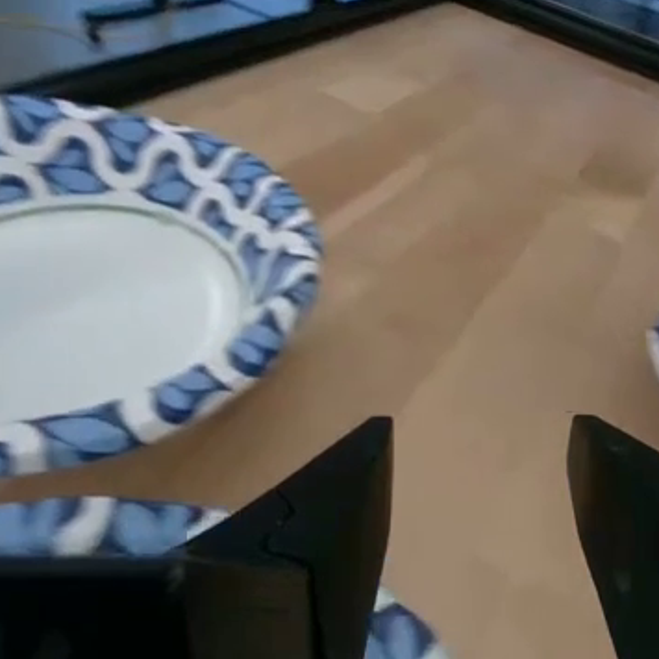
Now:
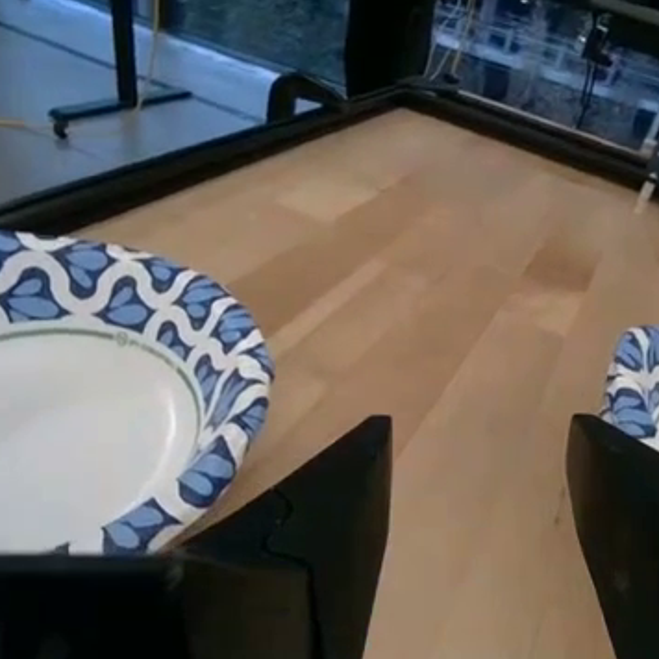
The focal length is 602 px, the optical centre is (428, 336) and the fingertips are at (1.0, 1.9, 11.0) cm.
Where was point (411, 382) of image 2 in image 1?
[459, 276]
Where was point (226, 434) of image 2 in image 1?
[275, 307]
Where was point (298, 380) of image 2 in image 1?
[344, 267]
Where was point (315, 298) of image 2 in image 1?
[361, 190]
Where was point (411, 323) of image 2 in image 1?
[460, 219]
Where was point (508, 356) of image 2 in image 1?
[561, 257]
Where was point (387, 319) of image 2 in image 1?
[435, 214]
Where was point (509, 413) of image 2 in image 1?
[562, 314]
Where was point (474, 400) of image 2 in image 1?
[525, 299]
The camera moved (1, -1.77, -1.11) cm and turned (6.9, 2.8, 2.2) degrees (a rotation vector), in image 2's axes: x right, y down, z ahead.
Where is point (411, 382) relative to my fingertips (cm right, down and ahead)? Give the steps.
Match in image 1: (459, 276)
Lens distortion: small
Corrected for the turn = (459, 276) rotated by (-6.9, -2.8, -2.2) degrees = (429, 348)
Shift in y = 348 − 382 = -34 px
Pixels from centre = 348 − 336 = 12 px
Depth = (focal length × move down − pixels from centre × move ahead) / shift = (602 × (-1.77) − 12 × (-1.11)) / (-34) = (-1065.54 − (-13.32)) / (-34) = -1052.22 / (-34) = 30.9 cm
Right of the camera = (x − centre x) × depth / focal length = (411 − 428) × 30.9 / 602 = -0.9 cm
Down from the camera = (y − centre y) × depth / focal length = (382 − 336) × 30.9 / 602 = 2.4 cm
From the fingertips = (right, down, depth) − fingertips = (-0.9, 2.4, 30.9) − (1.0, 1.9, 11.0) = (-1.9, 0.5, 19.9) cm
Between the fingers? no
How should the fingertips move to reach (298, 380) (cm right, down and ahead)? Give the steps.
Match in image 1: (344, 267)
Lens distortion: small
Corrected for the turn = (344, 267) rotated by (-6.9, -2.8, -2.2) degrees = (313, 343)
Shift in y = 343 − 380 = -37 px
Pixels from centre = 343 − 336 = 7 px
Depth = (focal length × move down − pixels from centre × move ahead) / shift = (602 × (-1.77) − 7 × (-1.11)) / (-37) = (-1065.54 − (-7.77)) / (-37) = -1057.77 / (-37) = 28.6 cm
Right of the camera = (x − centre x) × depth / focal length = (298 − 428) × 28.6 / 602 = -6.2 cm
Down from the camera = (y − centre y) × depth / focal length = (380 − 336) × 28.6 / 602 = 2.1 cm
From the fingertips = (right, down, depth) − fingertips = (-6.2, 2.1, 28.6) − (1.0, 1.9, 11.0) = (-7.2, 0.2, 17.6) cm
Between the fingers? no
